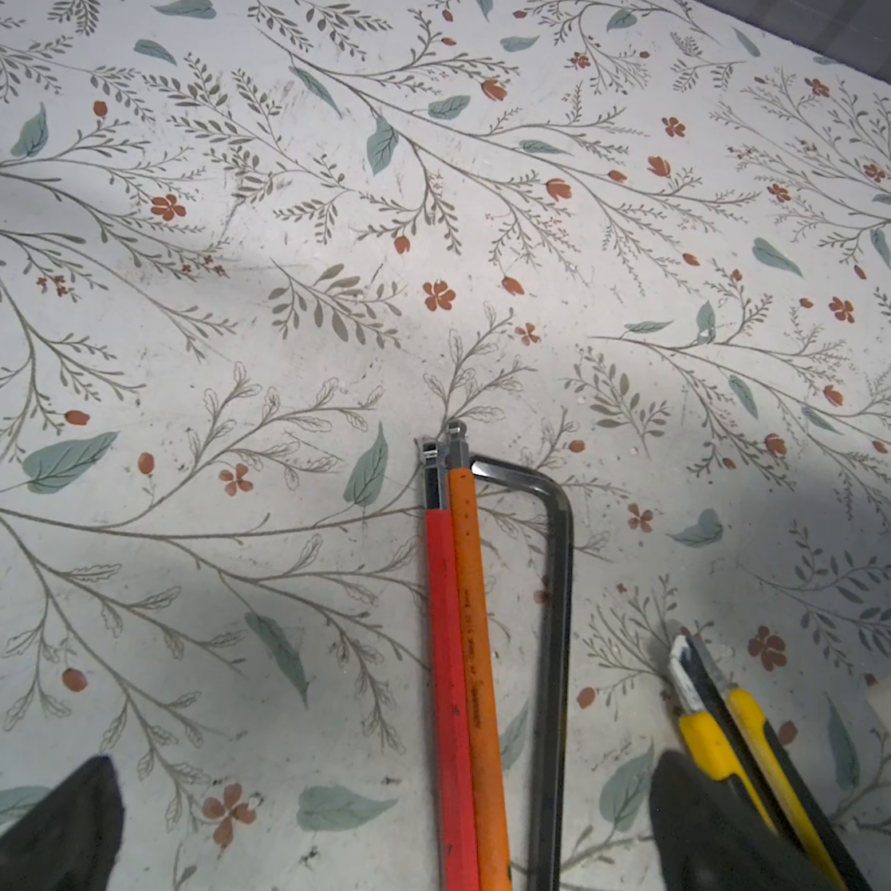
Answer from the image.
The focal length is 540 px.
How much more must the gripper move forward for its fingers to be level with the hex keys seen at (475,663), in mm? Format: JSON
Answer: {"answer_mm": 77}
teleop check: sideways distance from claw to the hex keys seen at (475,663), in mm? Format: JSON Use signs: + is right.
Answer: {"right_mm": 33}
